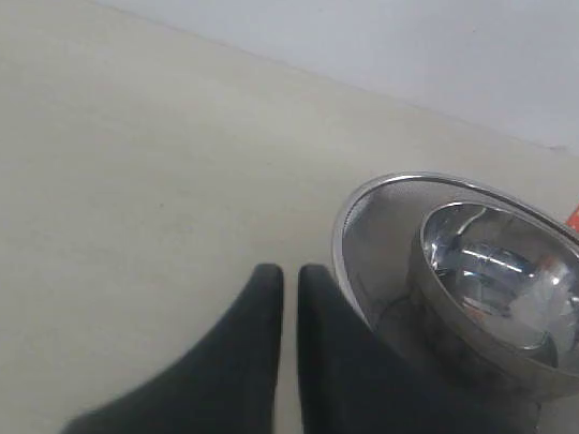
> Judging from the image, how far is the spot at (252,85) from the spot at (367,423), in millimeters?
about 557 mm
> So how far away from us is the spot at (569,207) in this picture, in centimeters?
about 56.6 cm
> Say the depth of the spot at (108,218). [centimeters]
about 36.3 cm
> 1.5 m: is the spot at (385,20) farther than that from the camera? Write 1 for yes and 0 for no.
0
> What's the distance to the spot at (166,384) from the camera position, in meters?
about 0.070 m
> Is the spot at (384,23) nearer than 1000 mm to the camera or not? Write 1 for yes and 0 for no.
1
